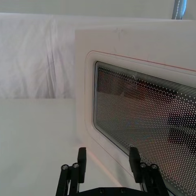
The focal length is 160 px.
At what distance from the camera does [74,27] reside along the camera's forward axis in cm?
61.9

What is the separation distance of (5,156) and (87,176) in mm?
184

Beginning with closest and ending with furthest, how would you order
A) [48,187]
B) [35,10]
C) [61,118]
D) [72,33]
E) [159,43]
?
[159,43] < [48,187] < [61,118] < [72,33] < [35,10]

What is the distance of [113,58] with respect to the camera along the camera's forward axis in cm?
22.3

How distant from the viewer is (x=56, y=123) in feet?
1.53

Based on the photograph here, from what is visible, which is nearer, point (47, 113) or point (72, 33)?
point (47, 113)

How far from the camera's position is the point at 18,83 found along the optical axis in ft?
2.21

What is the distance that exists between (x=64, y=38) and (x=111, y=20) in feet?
0.64

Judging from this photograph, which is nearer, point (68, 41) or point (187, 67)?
point (187, 67)

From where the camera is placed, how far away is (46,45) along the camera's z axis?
63.3 centimetres

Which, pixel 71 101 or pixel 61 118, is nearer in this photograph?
pixel 61 118

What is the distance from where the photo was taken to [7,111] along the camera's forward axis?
52.6 centimetres

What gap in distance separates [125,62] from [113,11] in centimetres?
73.4

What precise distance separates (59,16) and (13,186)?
56.8cm

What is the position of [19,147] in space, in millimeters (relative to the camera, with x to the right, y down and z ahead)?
(-180, 113, 369)

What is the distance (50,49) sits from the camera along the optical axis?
639 millimetres

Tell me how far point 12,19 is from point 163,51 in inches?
24.60

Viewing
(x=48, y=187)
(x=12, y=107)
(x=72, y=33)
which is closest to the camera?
(x=48, y=187)

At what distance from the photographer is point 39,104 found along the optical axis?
0.59 m

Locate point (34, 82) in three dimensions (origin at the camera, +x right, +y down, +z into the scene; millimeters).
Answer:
(-269, -66, 680)

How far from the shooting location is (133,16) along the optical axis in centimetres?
83.8

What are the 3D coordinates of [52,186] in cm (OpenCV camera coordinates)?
(-7.8, 15.3, 27.7)

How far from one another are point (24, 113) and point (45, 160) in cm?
24.2
